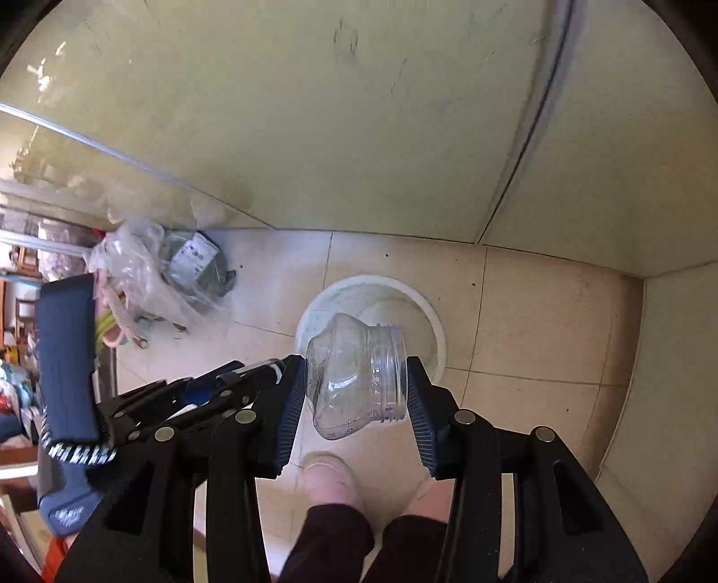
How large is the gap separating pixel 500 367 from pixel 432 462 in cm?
37.7

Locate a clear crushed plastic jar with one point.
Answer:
(354,376)

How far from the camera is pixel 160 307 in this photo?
42.8 centimetres

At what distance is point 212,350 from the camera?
1.794 feet

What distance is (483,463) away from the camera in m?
0.054

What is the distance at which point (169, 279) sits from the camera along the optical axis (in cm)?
45.5

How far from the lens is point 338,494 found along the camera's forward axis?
41.1cm

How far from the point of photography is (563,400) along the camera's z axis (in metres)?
0.334

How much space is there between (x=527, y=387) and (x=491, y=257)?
21.6cm

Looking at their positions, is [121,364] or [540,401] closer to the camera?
[540,401]

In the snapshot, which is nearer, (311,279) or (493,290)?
(493,290)

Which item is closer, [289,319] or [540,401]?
[540,401]

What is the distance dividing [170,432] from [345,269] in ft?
1.365

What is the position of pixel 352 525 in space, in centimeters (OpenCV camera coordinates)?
(0.2, 38.6, 34.7)

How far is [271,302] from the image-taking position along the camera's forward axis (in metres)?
0.512

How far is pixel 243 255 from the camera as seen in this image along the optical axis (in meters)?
0.537

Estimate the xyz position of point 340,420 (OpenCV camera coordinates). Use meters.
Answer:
(-0.005, 0.052, 0.108)

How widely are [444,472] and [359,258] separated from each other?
413 millimetres
